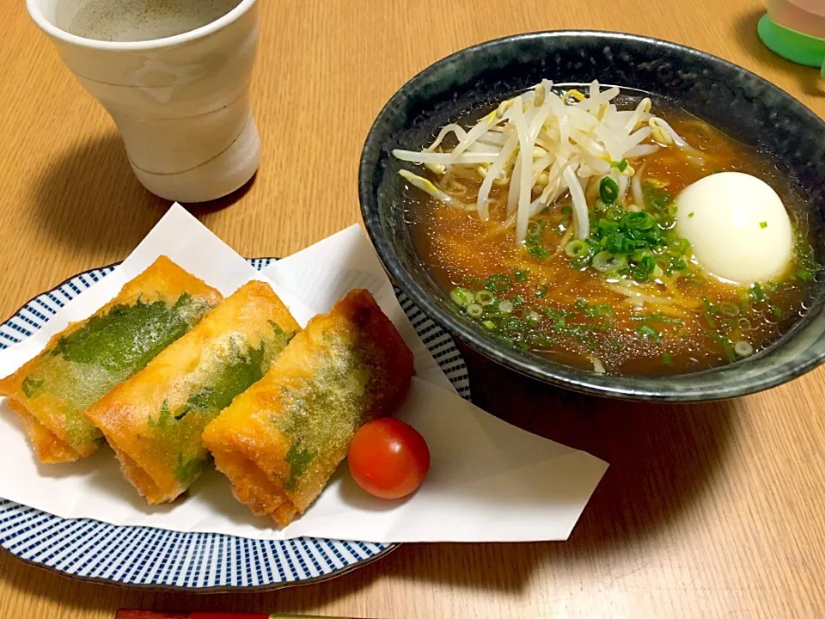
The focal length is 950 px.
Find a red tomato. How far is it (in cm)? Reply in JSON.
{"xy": [388, 458], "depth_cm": 32.7}
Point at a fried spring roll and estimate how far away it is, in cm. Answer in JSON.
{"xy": [310, 407], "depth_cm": 34.0}
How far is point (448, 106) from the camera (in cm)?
39.9
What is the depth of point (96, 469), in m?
0.342
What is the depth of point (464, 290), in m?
0.354
